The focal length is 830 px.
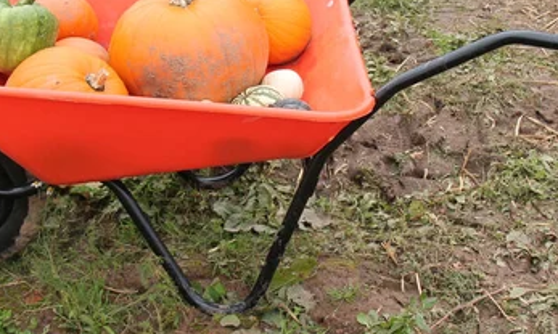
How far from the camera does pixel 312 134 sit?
2.09 metres

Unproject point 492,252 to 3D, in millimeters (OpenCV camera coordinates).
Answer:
(725, 292, 2913)

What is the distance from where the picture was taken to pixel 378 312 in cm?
265

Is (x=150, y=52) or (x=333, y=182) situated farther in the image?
(x=333, y=182)

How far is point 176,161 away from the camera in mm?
2208

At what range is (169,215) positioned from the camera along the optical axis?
115 inches

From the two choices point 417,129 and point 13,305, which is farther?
point 417,129

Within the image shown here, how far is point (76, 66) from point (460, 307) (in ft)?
4.63

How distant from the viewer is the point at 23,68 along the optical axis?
2.16 metres

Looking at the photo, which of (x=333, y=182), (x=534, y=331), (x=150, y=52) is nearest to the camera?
(x=150, y=52)

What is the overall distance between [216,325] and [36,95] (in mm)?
1014

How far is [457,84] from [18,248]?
77.3 inches

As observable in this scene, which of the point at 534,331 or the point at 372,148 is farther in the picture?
the point at 372,148

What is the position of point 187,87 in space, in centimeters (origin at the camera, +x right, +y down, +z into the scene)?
(-25, -22, 226)

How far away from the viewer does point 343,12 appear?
253cm

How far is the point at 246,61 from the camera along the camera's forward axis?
2.34 metres

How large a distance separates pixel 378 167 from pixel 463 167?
1.07 feet

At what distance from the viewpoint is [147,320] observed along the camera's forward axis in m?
2.54

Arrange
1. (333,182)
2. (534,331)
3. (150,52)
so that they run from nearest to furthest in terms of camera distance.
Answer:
1. (150,52)
2. (534,331)
3. (333,182)

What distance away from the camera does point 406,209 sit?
3.04 metres

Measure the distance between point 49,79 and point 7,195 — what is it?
1.41ft

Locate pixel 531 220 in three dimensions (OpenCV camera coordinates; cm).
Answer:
(89, 19, 304)

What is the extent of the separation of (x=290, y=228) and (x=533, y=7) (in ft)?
7.92
